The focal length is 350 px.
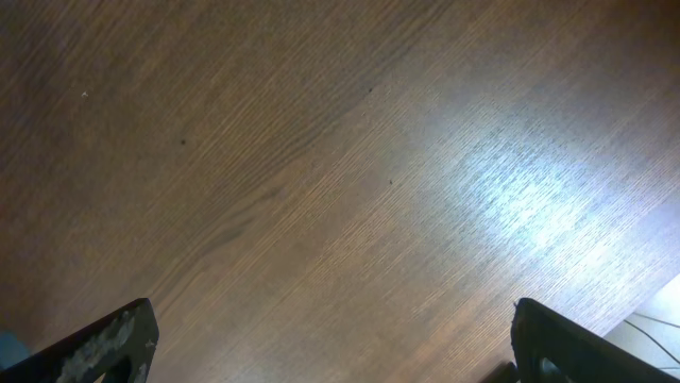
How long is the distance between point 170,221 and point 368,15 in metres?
0.235

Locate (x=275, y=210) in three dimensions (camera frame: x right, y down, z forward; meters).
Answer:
(-0.053, 0.017, 0.302)

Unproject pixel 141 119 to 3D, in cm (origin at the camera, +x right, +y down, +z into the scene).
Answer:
(-15.4, -5.6, 27.0)

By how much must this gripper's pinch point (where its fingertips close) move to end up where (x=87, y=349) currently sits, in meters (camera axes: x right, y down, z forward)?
(-0.050, -0.003, -0.026)

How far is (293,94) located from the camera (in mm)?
278

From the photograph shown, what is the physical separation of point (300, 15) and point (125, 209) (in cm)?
21.3

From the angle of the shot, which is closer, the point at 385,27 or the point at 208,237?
the point at 385,27

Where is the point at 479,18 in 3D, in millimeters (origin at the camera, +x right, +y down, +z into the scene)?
(116, -139, 277)

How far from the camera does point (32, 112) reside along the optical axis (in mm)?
260

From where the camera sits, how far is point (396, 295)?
33.9 cm

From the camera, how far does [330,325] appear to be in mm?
341

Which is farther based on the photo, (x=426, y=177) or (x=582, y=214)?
(x=582, y=214)

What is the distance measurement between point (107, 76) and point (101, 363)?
255 mm

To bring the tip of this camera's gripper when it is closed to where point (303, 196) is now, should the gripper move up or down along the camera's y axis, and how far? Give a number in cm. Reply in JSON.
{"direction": "up", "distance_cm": 3.0}

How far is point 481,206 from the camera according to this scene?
0.323 meters

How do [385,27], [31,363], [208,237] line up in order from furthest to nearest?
[208,237] > [385,27] > [31,363]

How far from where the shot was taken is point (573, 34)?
0.946 ft

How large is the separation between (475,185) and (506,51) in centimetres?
11.7

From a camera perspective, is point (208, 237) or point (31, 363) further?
point (208, 237)

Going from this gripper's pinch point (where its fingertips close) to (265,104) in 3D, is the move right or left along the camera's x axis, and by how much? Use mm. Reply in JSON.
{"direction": "left", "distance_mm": 58}

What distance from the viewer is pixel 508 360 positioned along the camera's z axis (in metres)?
0.378

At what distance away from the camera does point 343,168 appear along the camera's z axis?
29.9cm

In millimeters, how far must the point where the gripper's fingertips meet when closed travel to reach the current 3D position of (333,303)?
251

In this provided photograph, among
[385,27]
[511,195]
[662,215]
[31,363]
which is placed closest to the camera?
[31,363]

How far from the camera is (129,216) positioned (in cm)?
29.0

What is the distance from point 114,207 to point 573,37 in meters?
0.413

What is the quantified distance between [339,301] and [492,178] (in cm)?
18.5
